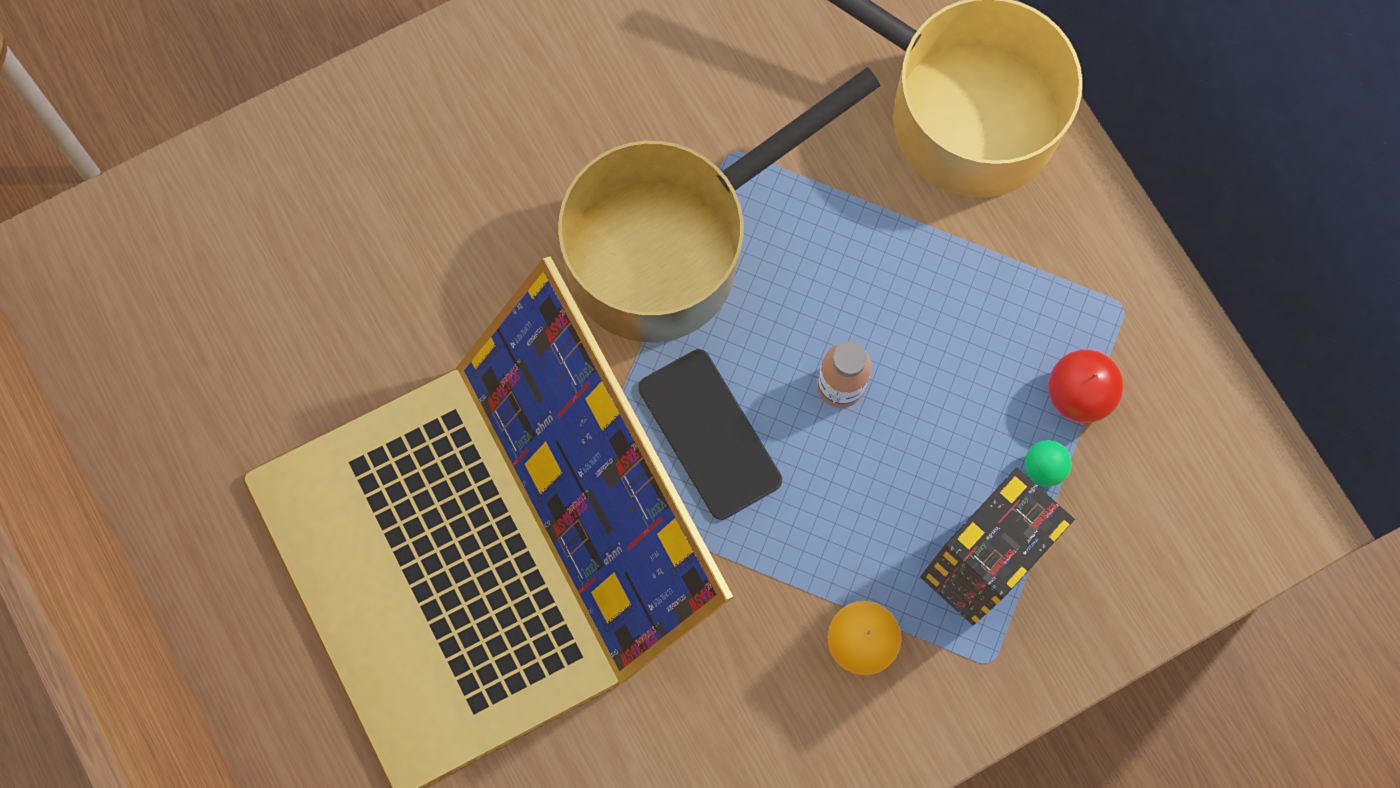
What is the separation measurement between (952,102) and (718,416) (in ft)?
1.306

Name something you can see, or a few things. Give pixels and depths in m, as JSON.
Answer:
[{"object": "pot", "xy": [979, 92], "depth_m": 1.921}, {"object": "ball", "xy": [1048, 463], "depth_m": 1.784}]

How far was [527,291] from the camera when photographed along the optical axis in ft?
5.583

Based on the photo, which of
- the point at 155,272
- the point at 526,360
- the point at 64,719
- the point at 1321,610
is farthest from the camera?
the point at 1321,610

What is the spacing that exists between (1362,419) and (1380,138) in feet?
1.416

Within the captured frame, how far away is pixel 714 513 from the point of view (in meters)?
1.800

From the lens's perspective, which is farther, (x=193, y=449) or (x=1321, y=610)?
(x=1321, y=610)

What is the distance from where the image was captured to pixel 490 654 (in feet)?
5.769

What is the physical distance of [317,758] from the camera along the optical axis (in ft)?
5.718

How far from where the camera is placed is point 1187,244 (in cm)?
236.3

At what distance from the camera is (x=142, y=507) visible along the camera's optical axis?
179.9 cm

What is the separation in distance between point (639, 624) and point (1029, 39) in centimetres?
69.0

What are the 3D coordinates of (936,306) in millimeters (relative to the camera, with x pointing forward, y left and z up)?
(1865, -227, 84)

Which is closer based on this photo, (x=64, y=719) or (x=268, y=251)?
(x=64, y=719)

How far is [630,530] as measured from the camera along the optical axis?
1676 millimetres

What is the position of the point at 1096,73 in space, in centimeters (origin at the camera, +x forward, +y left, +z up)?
(235.9, -48.2, 39.0)

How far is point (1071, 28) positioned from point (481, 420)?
974 millimetres

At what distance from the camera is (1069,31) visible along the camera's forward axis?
237.0 centimetres
